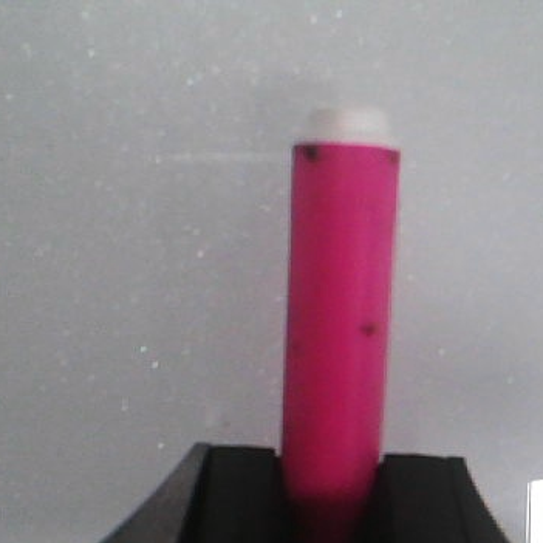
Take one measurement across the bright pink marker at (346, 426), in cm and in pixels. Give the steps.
True span ≈ 1.4 cm
Endpoints: (284, 424), (380, 428)
Span in pixels = √((380 − 284)² + (428 − 424)²) = 96 px
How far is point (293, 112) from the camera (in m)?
0.12
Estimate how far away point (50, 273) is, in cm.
12.0
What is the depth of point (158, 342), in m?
0.12
